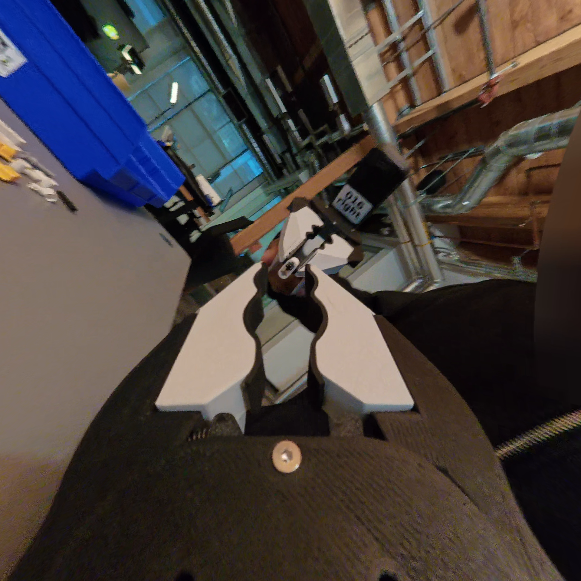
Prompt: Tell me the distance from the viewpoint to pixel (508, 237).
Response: Around 108.6 inches

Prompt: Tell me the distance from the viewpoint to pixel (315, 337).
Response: Around 3.6 inches

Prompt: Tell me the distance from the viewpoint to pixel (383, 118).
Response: Around 94.0 inches

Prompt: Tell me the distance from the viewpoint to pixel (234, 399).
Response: Around 2.6 inches

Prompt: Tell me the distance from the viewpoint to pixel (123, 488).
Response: Around 1.8 inches

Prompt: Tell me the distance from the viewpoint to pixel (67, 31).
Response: Around 9.7 inches

